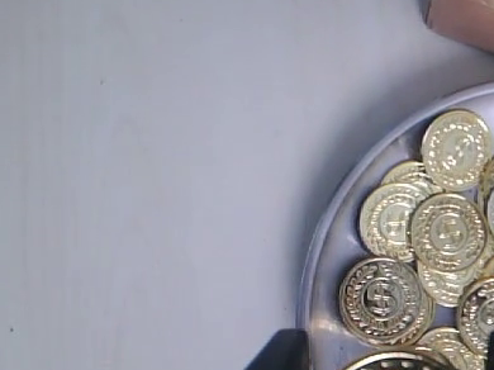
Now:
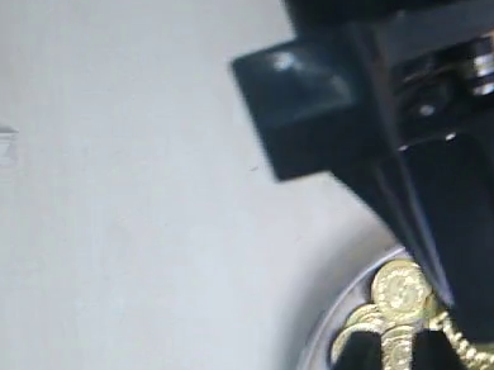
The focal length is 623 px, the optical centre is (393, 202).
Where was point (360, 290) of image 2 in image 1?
[405, 143]
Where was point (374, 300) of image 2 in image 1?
[422, 157]
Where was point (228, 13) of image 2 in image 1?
out of view
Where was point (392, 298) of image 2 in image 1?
[444, 157]
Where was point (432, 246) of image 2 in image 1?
moved
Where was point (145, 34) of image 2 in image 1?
out of view
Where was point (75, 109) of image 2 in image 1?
out of view
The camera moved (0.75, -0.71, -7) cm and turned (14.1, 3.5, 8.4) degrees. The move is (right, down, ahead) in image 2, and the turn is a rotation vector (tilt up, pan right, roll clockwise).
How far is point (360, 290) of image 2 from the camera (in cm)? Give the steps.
Match in image 1: (405, 143)
Lens distortion: small
Without the rotation = (405, 143) rotated by (-14.1, -3.5, -8.4) degrees = (369, 298)
Disparity in x = 369 − 360 = 9 px, too small to triangulate
Estimated depth ≈ 33.6 cm
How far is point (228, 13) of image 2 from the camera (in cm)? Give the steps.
Match in image 1: out of view, so can't triangulate
Estimated depth ≈ 39.3 cm
